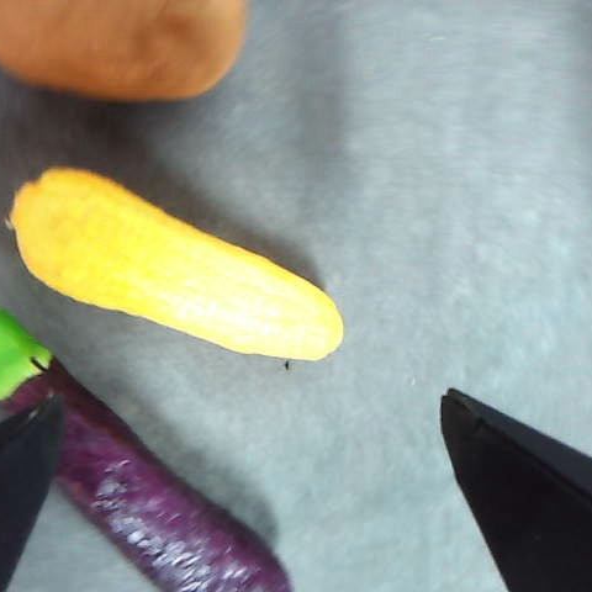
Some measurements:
Measured sideways from the fingers, the position of the eggplant is 4.3 cm left.
The gap between the jaw tips and the tuber is about 12.5 cm.
The off-center distance of the corn cob from the gripper centerline is 2.9 cm left.
